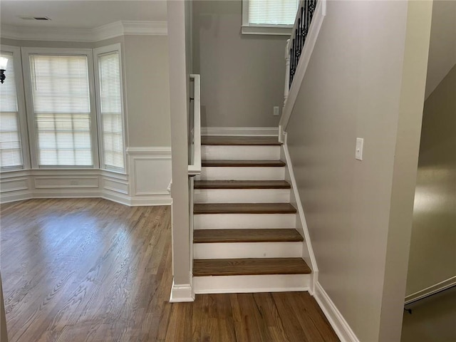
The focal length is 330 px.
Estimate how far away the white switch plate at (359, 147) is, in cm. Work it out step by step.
Opposite edges: (360, 137), (358, 160)
Real size ≈ 12.5 cm
Size in pixels = √((360 − 358)² + (160 − 137)²) = 23 px
Distance from the camera = focal length × real size ÷ size in pixels = 330 × 12.5 ÷ 23 = 179.3 cm
